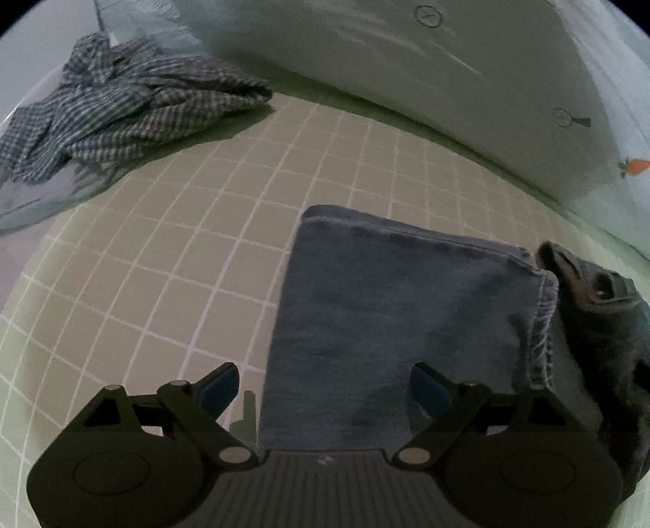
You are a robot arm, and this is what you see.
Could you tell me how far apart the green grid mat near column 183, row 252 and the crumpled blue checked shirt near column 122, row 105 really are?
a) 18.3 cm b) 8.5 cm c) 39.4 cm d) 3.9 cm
a)
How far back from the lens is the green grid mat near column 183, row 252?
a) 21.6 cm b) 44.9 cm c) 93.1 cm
a)
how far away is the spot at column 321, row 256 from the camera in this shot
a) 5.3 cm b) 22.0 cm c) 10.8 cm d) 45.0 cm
b)
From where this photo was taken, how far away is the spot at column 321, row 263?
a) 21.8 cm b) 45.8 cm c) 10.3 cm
a)
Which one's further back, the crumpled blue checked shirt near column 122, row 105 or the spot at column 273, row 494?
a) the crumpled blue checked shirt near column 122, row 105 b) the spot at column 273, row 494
a)
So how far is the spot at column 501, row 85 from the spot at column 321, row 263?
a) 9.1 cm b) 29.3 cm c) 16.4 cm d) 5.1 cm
b)
